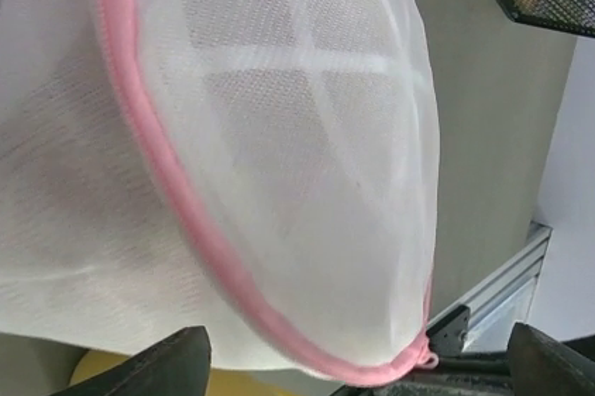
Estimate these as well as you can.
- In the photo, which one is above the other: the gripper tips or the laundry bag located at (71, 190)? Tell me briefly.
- In the photo, the laundry bag located at (71, 190) is above the gripper tips.
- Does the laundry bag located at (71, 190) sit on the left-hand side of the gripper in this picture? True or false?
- true
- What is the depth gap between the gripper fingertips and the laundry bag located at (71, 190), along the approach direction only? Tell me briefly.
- About 0.029 meters along the axis.
